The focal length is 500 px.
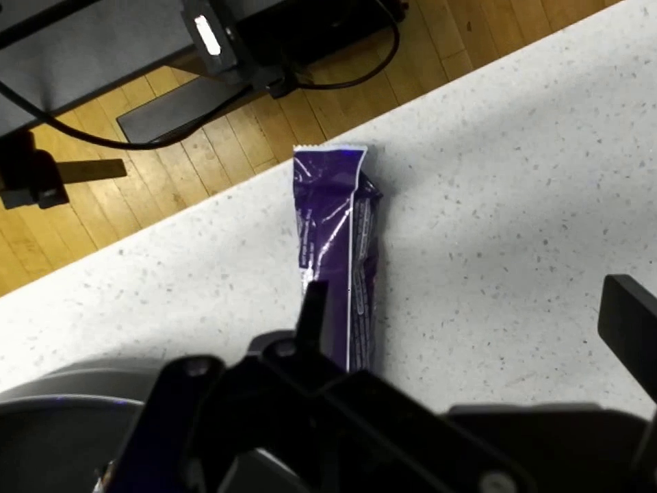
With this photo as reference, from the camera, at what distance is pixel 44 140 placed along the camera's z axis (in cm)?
115.2

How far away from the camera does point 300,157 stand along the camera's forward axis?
0.811 ft

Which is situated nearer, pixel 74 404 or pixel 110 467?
pixel 74 404

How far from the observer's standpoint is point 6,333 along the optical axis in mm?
284

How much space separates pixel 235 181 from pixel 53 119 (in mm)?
832

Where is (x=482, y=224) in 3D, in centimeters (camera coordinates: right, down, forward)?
(7.9, -1.1, 25.0)

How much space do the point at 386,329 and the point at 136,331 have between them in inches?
5.26

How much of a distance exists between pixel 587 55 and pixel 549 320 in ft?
0.442

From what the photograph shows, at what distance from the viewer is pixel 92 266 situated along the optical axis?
0.271 metres

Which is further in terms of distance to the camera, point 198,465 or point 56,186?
point 56,186

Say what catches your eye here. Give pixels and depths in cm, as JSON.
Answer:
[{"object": "counter", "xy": [547, 206], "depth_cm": 24.5}, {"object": "purple bar", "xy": [331, 218], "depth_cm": 22.8}]

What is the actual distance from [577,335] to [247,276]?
0.589 ft

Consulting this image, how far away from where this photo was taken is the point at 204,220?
10.25 inches

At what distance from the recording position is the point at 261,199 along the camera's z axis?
25.6 centimetres

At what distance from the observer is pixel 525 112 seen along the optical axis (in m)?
0.235

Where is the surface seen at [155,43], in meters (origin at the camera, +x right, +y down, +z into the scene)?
(-0.097, -0.115, 0.291)

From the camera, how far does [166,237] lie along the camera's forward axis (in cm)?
26.4

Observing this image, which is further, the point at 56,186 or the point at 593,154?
the point at 56,186
